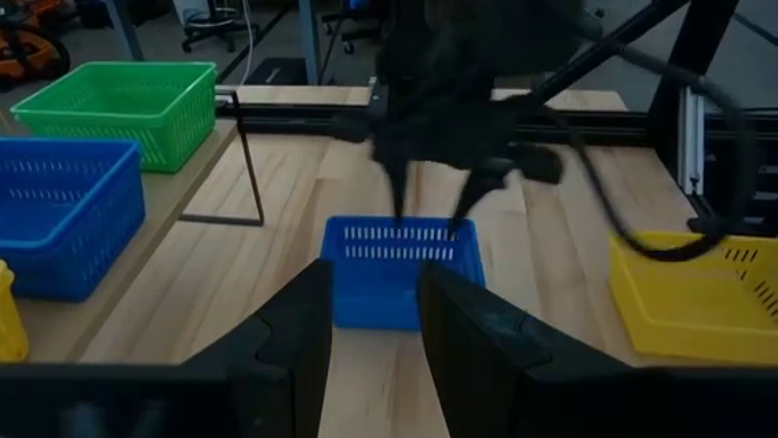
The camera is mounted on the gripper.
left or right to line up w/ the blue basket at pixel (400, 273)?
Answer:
Right
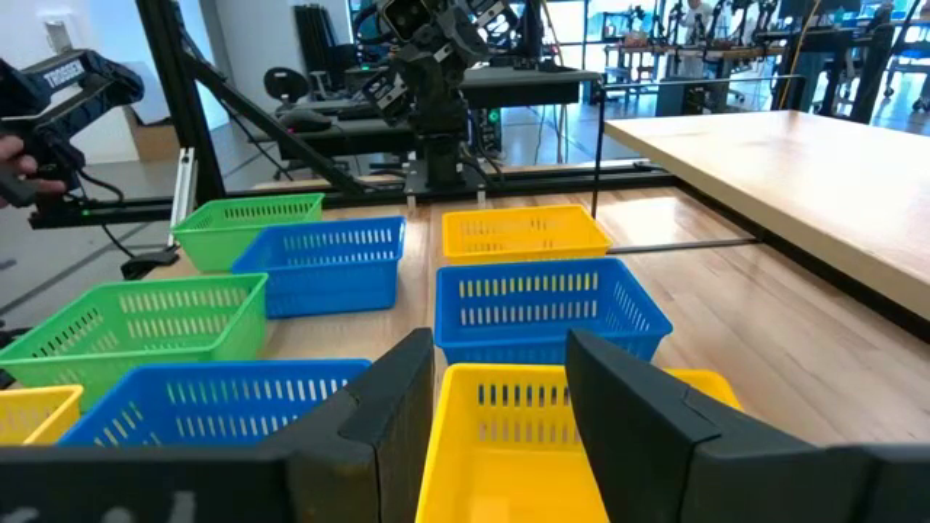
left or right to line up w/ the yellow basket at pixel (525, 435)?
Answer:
Right
